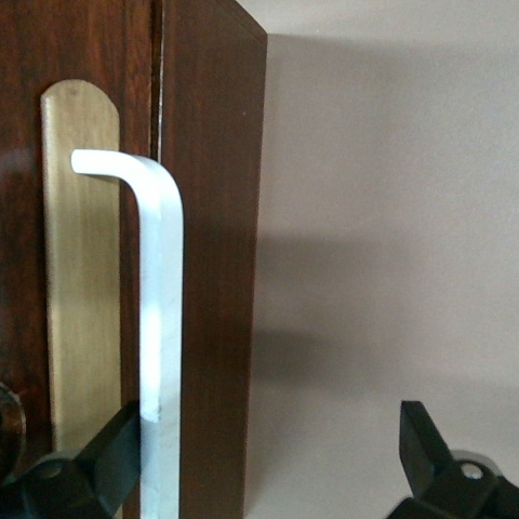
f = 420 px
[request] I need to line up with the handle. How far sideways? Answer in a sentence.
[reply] Measured sideways from the fingers, the position of the handle is 31 mm to the left.
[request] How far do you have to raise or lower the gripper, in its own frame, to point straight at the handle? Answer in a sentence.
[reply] Measured in the wrist cam image, the handle's vertical distance from the end effector's aim line is 78 mm up.
